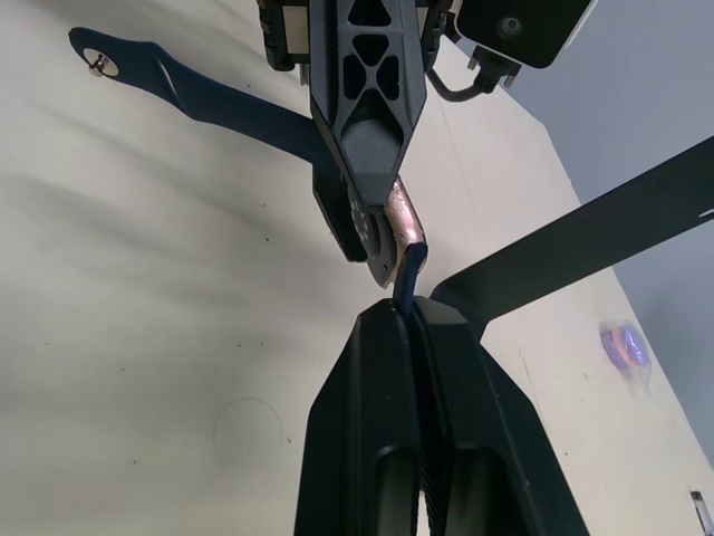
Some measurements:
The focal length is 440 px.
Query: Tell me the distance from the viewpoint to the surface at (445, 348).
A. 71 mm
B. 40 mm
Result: A
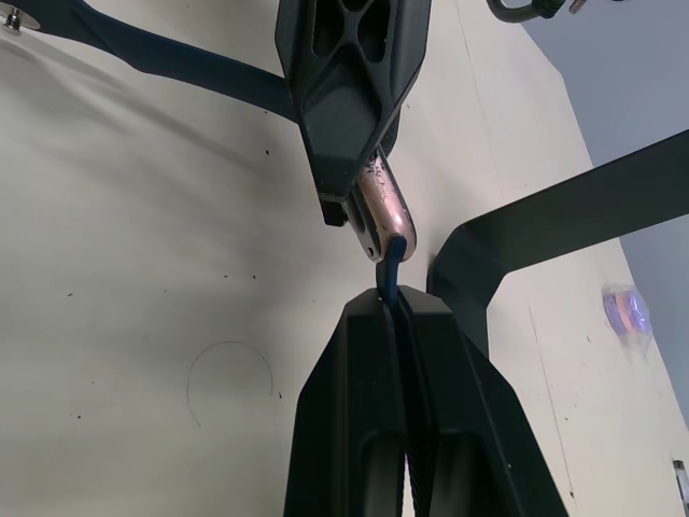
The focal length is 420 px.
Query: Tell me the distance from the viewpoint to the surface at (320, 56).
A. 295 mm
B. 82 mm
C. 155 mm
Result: B
